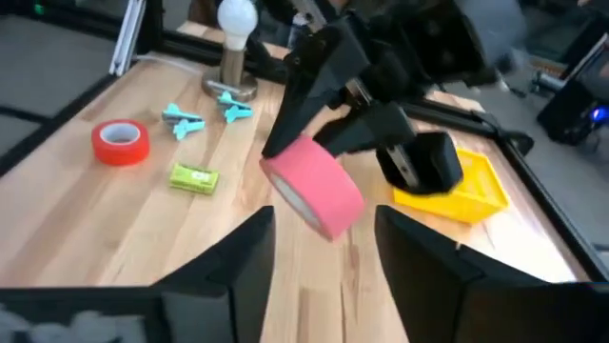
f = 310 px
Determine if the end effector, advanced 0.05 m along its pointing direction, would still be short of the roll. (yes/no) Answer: No
